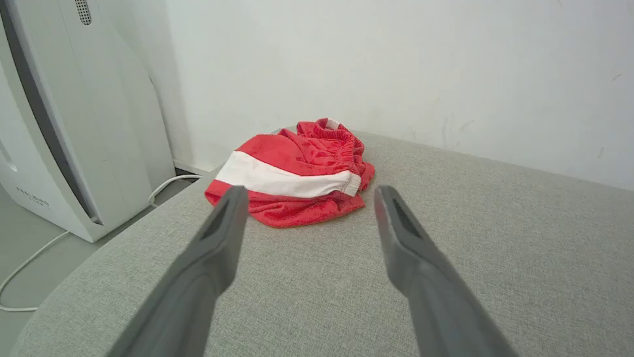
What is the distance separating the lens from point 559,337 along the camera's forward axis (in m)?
0.220

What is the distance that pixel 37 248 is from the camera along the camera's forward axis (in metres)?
0.855

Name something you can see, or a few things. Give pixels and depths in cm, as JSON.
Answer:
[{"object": "red shorts", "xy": [291, 174], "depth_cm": 33.8}, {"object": "wall", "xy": [428, 19], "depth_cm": 56.3}]

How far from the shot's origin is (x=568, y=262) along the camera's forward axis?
274mm

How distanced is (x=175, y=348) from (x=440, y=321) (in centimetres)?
5.1

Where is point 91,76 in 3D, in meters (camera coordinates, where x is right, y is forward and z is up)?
(-0.510, 0.709, 0.230)

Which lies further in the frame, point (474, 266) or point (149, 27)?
point (149, 27)

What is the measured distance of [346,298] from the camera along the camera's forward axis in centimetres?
25.7

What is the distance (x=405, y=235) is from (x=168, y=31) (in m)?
0.977

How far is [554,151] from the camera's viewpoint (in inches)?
22.28

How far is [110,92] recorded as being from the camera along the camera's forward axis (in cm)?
76.1

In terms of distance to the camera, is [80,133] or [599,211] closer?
[599,211]

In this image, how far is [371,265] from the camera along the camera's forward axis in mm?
282

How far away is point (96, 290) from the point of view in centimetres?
28.8

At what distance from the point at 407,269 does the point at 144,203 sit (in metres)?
1.031

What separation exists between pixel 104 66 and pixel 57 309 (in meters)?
0.641

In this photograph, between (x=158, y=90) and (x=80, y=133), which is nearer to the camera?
(x=80, y=133)

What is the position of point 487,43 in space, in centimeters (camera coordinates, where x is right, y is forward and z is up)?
(29.8, 53.8, 23.7)
